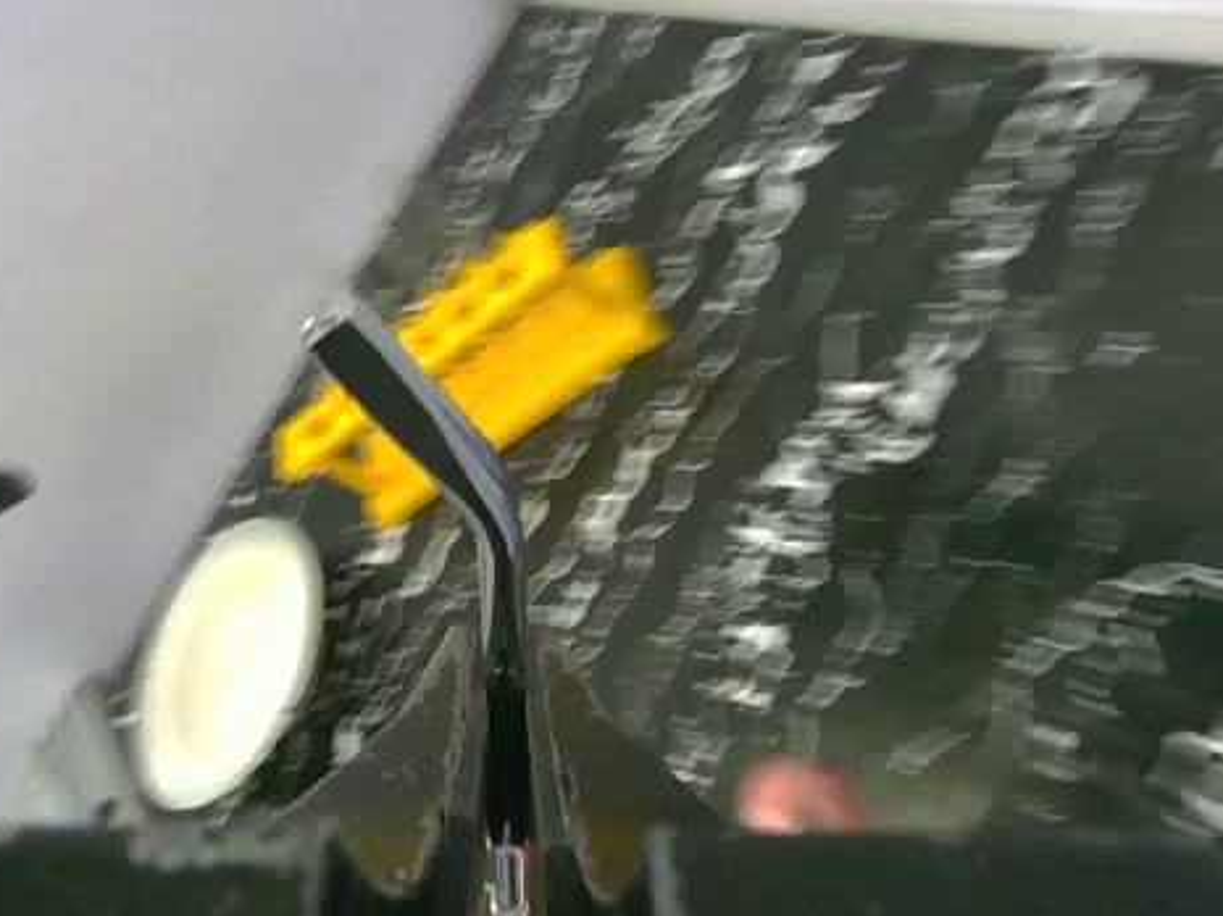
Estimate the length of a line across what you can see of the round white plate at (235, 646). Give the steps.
Physical span ≈ 21.6 cm
Edge pixels: (156, 802), (302, 528)
Span in the image = √((302 − 156)² + (802 − 528)²) = 310 px
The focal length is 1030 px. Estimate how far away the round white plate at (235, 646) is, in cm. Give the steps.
Depth = focal length × physical span / span in the image = 1030 × 21.6 / 310 = 71.8 cm
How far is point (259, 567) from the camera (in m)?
0.759
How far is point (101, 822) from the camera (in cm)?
83.0
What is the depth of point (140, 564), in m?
0.929
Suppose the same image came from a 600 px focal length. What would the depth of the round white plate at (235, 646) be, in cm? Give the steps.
Depth = focal length × physical span / span in the image = 600 × 21.6 / 310 = 41.8 cm
